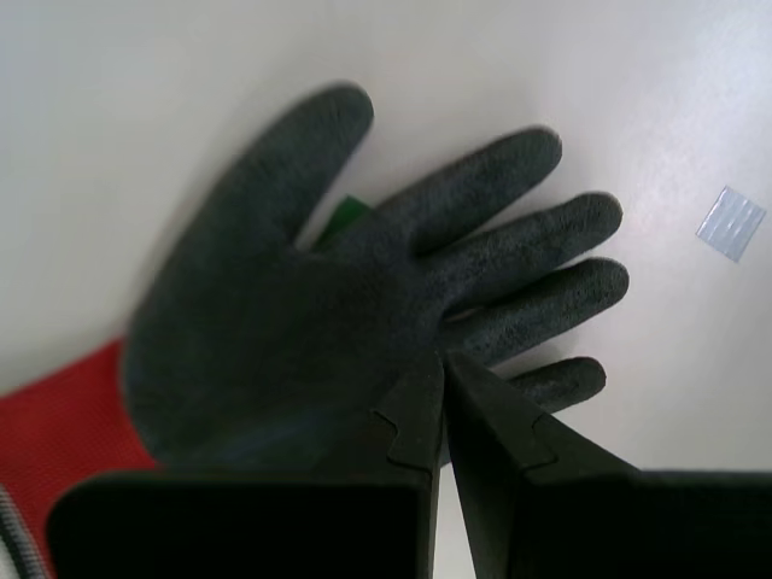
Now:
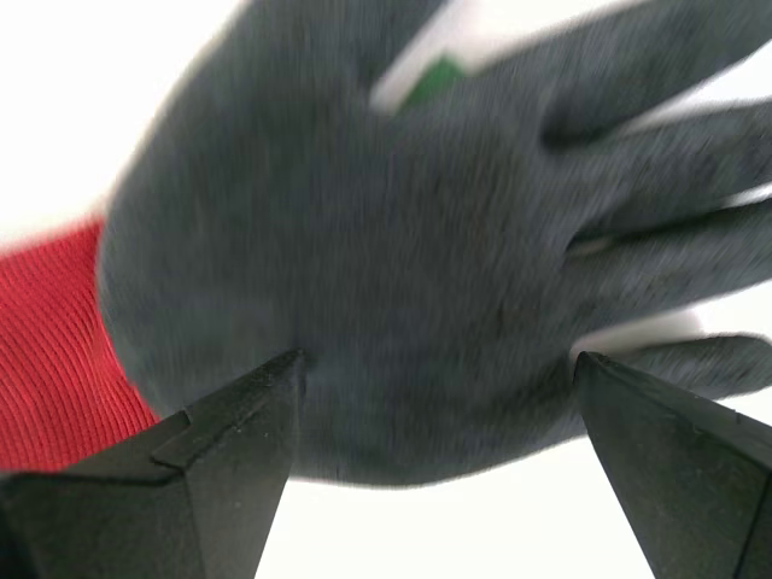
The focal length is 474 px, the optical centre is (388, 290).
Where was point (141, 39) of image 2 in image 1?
[131, 218]
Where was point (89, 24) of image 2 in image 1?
[94, 214]
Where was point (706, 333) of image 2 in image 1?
[557, 360]
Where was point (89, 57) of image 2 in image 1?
[95, 235]
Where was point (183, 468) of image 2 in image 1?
on the gripper
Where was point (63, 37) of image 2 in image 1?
[75, 225]
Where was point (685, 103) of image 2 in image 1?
[504, 214]
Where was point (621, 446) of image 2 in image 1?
on the gripper
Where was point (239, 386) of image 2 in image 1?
on the gripper
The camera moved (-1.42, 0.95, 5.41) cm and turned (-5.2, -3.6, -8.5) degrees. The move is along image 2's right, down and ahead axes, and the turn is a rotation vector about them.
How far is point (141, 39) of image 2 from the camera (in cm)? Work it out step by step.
Match in image 1: (131, 218)
Lens distortion: small
With the camera's turn undone = (131, 218) rotated by (5.2, 3.6, 8.5) degrees = (180, 141)
Disparity in y = 141 - 39 = 102 px
Pixels from centre = 141 - 290 = -149 px
Depth = (focal length * move down - pixels from centre * move ahead) / disparity = (474 * 0.95 - (-149) * 5.41) / 102 = (450.3 - (-806.09)) / 102 = 1256.39 / 102 = 12.3 cm
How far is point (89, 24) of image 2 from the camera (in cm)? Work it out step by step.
Match in image 1: (94, 214)
Lens distortion: small
With the camera's turn undone = (94, 214) rotated by (5.2, 3.6, 8.5) degrees = (145, 132)
Disparity in y = 132 - 24 = 108 px
Pixels from centre = 132 - 290 = -158 px
Depth = (focal length * move down - pixels from centre * move ahead) / disparity = (474 * 0.95 - (-158) * 5.41) / 108 = (450.3 - (-854.78)) / 108 = 1305.08 / 108 = 12.1 cm
